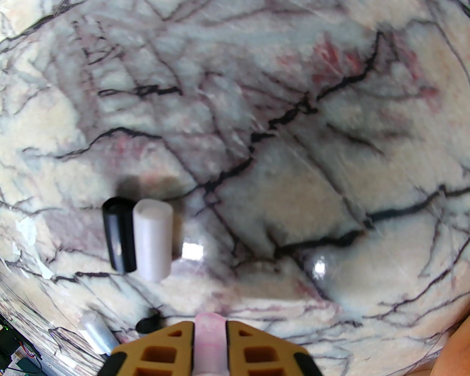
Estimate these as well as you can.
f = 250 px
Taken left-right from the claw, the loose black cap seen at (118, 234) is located 4 centimeters to the left.
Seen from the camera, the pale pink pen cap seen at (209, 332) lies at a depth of 8 centimeters.
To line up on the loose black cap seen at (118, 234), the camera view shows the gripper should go up.
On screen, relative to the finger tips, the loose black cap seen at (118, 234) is higher.
